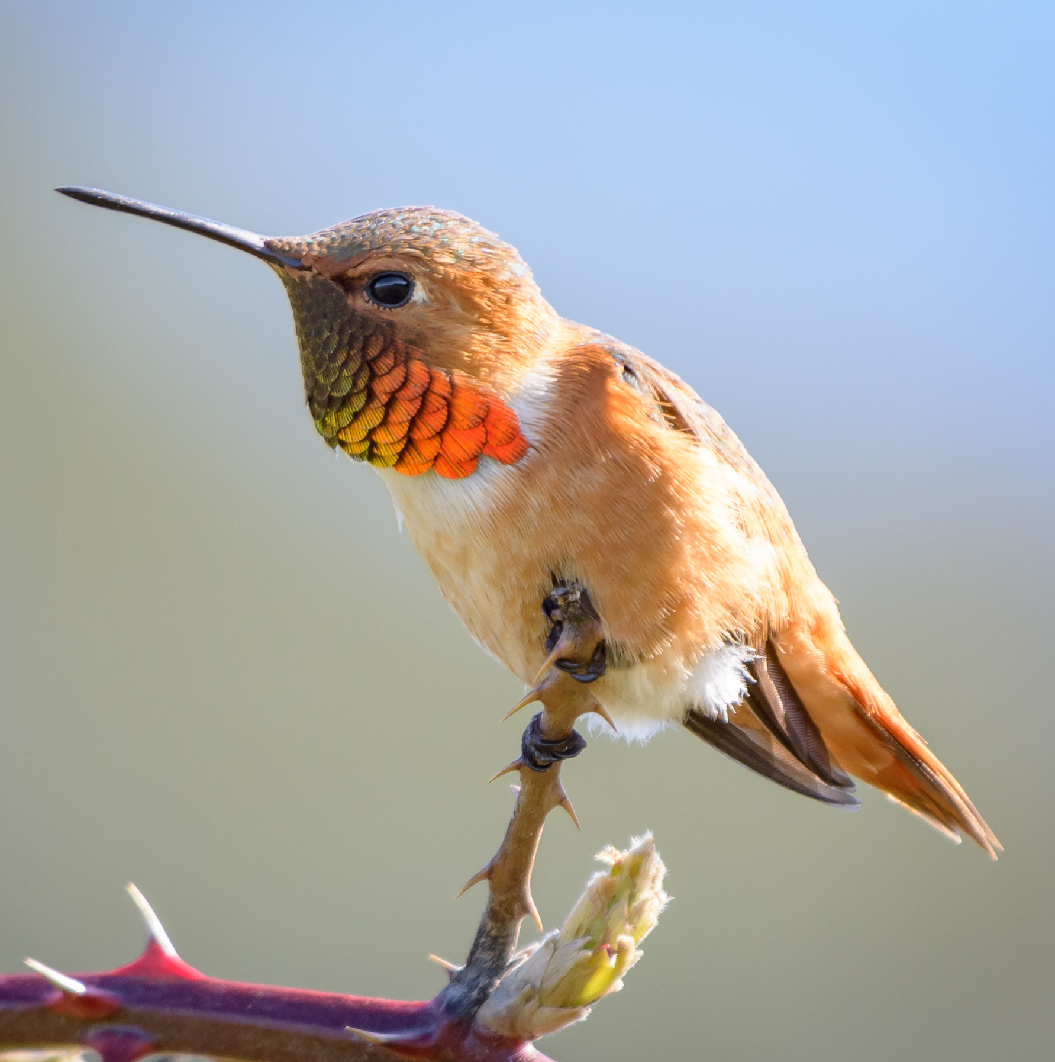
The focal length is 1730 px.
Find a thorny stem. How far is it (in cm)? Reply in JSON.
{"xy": [526, 824], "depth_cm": 10.6}
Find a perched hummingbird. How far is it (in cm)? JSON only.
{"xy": [581, 500], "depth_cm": 12.2}
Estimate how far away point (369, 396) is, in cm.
12.2
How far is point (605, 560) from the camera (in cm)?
12.2
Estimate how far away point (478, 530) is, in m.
0.123
